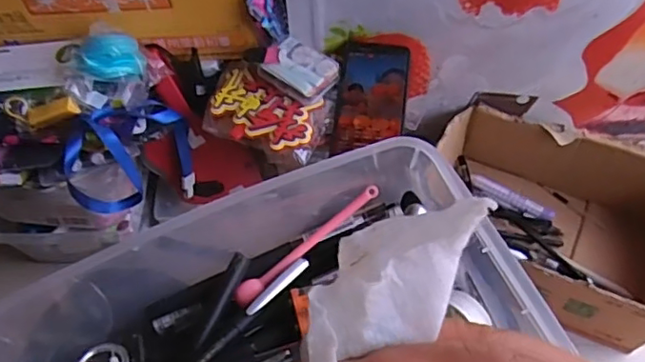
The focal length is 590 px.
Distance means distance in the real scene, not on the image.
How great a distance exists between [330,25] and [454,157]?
29.4cm

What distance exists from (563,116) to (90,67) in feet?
1.930

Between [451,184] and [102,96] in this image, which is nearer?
[451,184]

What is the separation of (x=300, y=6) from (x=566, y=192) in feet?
1.562

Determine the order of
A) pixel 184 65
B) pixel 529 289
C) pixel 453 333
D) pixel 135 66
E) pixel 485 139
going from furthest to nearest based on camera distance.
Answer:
pixel 485 139 > pixel 184 65 > pixel 135 66 > pixel 529 289 > pixel 453 333

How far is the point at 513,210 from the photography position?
84.6 cm

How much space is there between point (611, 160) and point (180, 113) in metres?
0.546

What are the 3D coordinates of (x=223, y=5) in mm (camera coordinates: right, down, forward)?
(-111, -196, 668)

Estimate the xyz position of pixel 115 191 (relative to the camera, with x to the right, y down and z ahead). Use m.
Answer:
(-0.257, 0.014, 0.735)

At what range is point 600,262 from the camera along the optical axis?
80.9 cm

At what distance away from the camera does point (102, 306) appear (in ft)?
1.124

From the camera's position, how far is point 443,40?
0.702 meters

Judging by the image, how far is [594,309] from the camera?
694 mm

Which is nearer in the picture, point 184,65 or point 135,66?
point 135,66

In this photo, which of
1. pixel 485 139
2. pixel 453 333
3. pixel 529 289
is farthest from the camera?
pixel 485 139

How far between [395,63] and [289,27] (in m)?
0.130

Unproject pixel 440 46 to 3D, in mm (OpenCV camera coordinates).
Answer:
(140, -159, 711)

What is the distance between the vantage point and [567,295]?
70.2 cm

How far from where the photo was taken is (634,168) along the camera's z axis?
29.65 inches

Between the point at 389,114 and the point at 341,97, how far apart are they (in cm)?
5.8

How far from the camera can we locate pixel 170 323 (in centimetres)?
32.3

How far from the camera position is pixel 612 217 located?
32.81 inches
